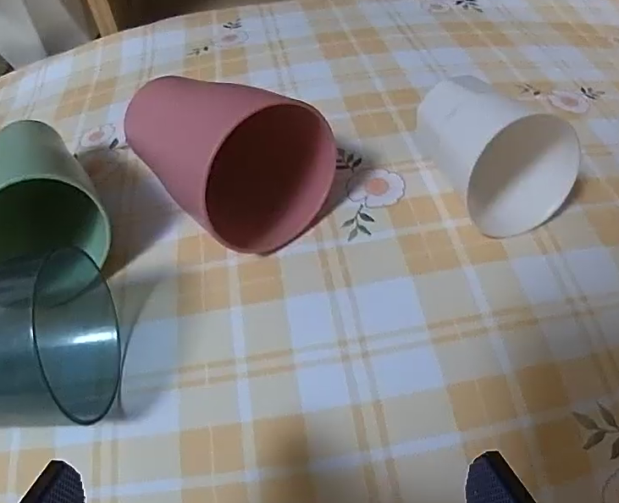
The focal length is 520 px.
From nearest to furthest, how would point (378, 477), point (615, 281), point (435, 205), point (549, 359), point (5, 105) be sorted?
point (378, 477) → point (549, 359) → point (615, 281) → point (435, 205) → point (5, 105)

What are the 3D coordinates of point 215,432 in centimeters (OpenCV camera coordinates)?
(-3.5, 6.8, 18.8)

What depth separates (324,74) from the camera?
1.147 ft

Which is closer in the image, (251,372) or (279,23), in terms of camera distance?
(251,372)

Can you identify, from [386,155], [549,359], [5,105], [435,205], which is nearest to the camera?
[549,359]

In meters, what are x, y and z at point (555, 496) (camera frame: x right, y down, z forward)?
(0.091, 0.084, 0.158)

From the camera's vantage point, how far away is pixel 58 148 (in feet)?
0.794

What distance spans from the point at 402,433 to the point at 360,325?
1.96 inches

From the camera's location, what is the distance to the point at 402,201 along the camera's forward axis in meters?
0.261

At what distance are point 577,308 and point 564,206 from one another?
0.215ft

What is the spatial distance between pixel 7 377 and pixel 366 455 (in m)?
0.130

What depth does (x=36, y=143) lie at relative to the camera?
0.769ft

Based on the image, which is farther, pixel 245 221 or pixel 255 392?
pixel 245 221

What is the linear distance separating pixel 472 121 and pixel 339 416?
136 millimetres

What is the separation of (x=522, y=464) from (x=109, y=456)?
0.519 ft

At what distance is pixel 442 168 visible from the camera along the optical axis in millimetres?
242

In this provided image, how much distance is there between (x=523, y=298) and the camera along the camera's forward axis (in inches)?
8.50

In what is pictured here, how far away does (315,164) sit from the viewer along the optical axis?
24.8 cm

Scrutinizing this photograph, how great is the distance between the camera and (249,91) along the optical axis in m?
0.218

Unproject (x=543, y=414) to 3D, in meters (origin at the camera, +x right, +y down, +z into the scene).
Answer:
(0.091, 0.059, 0.180)

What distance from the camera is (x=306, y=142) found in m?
0.244

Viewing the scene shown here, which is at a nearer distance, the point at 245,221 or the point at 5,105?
the point at 245,221

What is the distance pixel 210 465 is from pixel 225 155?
0.162 metres
